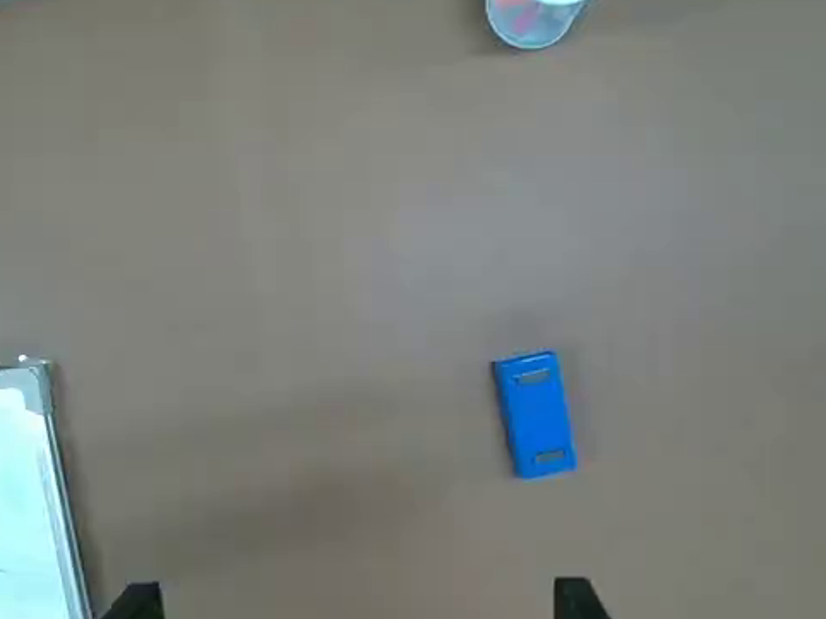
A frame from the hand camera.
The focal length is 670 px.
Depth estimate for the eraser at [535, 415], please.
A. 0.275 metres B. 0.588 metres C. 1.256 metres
B
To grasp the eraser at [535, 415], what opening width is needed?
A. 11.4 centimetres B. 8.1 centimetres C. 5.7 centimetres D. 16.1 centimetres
C
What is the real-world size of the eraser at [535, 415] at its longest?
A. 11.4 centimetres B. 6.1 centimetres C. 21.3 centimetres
A
